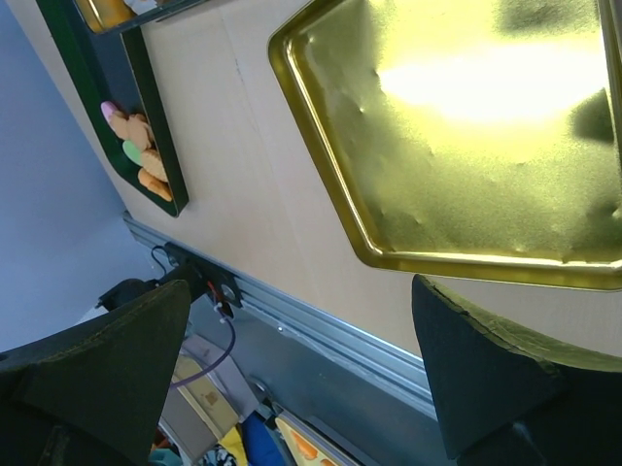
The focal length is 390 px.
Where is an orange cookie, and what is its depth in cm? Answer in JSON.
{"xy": [139, 130], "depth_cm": 43.6}
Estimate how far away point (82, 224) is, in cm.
74.9
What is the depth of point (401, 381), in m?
0.39
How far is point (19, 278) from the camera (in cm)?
69.7
